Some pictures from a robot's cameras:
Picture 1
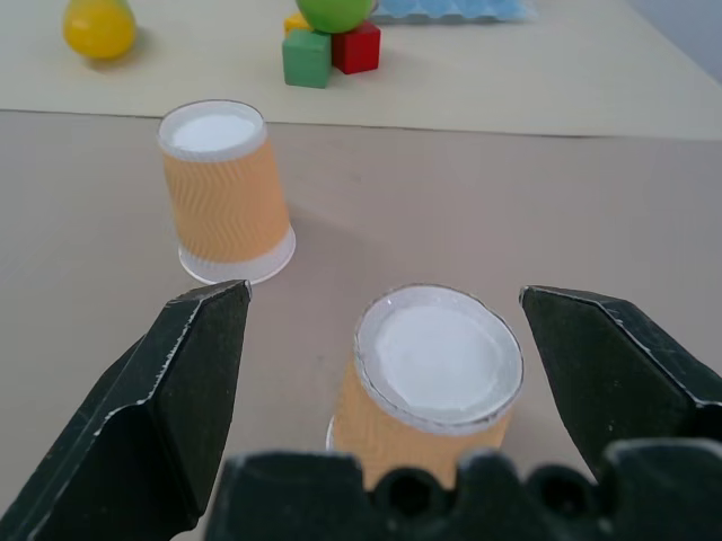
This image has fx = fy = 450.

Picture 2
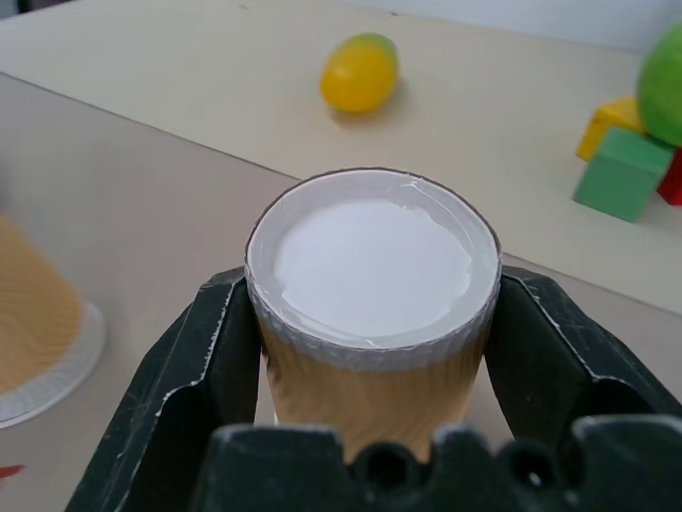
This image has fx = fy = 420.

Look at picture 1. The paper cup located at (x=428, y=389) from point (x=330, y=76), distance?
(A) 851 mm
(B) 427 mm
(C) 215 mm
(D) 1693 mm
B
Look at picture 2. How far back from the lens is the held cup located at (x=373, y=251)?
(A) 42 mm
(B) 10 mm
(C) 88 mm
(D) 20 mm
C
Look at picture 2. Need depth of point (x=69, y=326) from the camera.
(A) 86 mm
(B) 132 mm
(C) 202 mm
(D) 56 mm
C
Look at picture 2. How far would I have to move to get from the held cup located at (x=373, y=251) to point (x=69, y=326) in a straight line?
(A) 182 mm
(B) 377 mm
A
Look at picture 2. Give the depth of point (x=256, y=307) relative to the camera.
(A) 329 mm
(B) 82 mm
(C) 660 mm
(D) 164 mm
B
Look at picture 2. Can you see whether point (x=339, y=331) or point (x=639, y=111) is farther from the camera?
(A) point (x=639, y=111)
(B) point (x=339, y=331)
A
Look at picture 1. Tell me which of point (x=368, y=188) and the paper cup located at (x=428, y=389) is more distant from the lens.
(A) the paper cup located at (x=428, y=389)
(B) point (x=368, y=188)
B
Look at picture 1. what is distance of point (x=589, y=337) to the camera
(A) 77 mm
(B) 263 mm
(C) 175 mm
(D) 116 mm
A
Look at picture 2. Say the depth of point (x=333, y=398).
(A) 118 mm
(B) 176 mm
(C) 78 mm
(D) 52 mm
C
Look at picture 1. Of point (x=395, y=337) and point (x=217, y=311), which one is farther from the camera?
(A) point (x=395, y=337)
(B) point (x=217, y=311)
A
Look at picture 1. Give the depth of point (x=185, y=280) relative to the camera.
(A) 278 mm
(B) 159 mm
A
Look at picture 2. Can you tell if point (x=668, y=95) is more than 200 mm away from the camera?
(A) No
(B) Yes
B
